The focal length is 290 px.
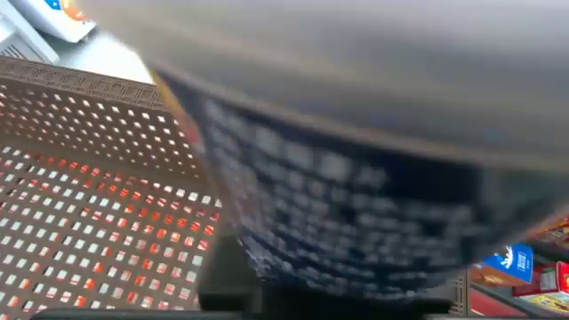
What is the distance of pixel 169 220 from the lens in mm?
211

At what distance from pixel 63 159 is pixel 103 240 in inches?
3.29

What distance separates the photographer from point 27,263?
19.9cm

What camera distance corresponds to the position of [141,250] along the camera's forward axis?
20.2cm

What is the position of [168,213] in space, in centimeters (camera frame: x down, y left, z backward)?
(3.7, 8.6, -21.3)

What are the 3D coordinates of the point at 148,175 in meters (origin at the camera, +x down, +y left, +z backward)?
(0.009, 0.107, -0.227)

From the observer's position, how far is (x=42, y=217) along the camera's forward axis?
0.213 meters

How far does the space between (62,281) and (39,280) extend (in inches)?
0.62

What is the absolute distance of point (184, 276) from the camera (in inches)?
7.65

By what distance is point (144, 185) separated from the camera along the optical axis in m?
0.224

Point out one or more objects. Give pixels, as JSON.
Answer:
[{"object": "blue chip can", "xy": [356, 213]}, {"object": "basket mesh", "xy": [89, 222]}]

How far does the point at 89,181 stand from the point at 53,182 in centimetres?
2.9

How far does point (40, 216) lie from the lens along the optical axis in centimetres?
21.4

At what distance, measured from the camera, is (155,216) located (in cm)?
21.3

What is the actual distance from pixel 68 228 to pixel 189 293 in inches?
4.16
